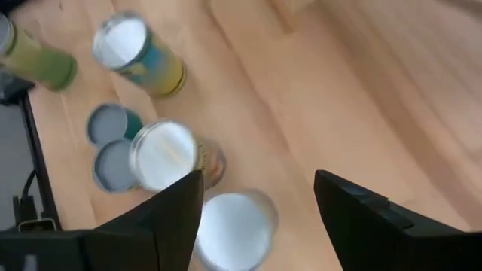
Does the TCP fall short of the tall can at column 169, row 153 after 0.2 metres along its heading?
no
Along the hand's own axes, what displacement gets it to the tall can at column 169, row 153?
0.073 metres to the left, then 0.036 metres down, then 0.108 metres forward
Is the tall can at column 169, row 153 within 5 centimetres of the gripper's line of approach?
no
